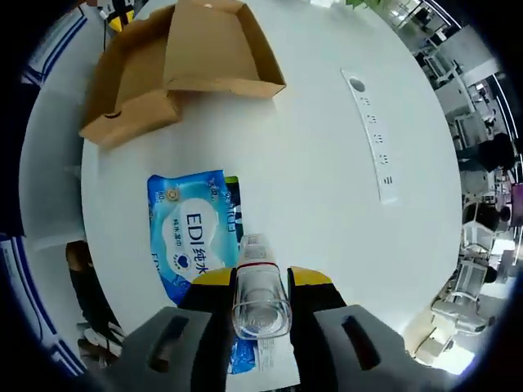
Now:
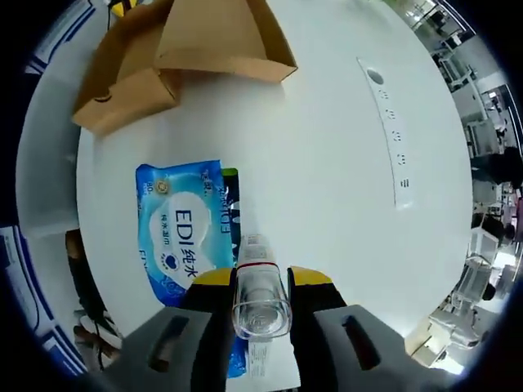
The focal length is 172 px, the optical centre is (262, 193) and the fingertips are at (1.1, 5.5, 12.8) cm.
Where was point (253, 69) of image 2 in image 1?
[248, 89]
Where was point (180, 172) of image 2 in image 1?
[189, 181]
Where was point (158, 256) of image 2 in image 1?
[171, 257]
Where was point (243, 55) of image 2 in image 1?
[238, 76]
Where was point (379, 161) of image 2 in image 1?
[363, 163]
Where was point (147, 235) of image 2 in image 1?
[160, 239]
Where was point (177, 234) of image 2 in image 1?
[189, 236]
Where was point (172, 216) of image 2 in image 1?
[184, 219]
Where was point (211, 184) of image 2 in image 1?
[217, 190]
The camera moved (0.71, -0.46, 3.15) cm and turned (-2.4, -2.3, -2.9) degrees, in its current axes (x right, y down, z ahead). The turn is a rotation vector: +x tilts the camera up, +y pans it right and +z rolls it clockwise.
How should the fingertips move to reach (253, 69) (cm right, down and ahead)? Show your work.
Same point in image 1: (248, 89)
Lens distortion: too large to triangulate
Depth by eye ~ 15.4 cm
Right of the camera ~ -0.9 cm
Down from the camera ~ -13.6 cm
Offset = (right, down, depth) - fingertips = (-0.9, -13.6, 15.4) - (1.1, 5.5, 12.8) = (-2.0, -19.1, 2.6) cm
Between the fingers? no
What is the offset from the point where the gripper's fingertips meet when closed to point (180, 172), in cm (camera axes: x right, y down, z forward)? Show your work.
Same point in image 1: (189, 181)
Lens distortion: too large to triangulate
Depth by eye ~ 16.3 cm
Right of the camera ~ -8.5 cm
Down from the camera ~ -2.1 cm
Offset = (right, down, depth) - fingertips = (-8.5, -2.1, 16.3) - (1.1, 5.5, 12.8) = (-9.6, -7.6, 3.5) cm
Between the fingers? no
